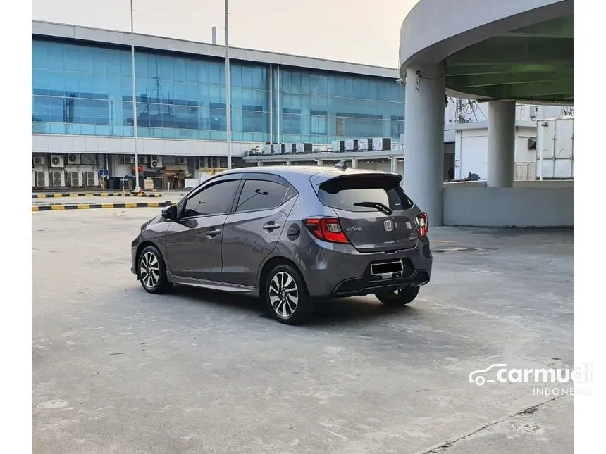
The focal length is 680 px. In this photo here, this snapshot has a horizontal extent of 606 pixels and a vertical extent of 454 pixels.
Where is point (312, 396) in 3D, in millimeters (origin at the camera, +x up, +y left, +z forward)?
(-1213, -68, 4855)

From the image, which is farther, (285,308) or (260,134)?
(260,134)

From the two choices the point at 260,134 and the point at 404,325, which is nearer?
the point at 404,325

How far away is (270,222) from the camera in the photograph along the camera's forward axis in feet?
24.1

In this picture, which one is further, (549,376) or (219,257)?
(219,257)

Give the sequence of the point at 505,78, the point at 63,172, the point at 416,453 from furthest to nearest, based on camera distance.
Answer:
the point at 63,172, the point at 505,78, the point at 416,453

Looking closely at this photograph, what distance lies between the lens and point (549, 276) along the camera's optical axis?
34.1 feet

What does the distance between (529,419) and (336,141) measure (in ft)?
153

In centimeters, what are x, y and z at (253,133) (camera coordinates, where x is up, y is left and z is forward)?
(865, 459, 6275)

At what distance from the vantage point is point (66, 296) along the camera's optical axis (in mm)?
8828

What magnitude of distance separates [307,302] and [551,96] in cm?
2322

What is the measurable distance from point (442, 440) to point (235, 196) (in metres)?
4.58

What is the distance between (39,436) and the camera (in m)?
4.16

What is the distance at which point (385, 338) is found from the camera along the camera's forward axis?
653cm

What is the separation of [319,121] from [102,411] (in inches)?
2512

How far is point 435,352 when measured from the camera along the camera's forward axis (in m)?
5.99

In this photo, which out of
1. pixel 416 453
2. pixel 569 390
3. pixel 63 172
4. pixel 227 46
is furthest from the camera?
pixel 63 172

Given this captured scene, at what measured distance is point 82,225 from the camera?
20422 millimetres

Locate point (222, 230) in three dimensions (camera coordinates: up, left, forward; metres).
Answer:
(-0.04, 0.94, 7.91)

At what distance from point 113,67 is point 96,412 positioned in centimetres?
5511

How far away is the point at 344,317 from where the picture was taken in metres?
7.43

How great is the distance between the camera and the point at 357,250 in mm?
6918

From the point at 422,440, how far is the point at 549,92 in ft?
76.3
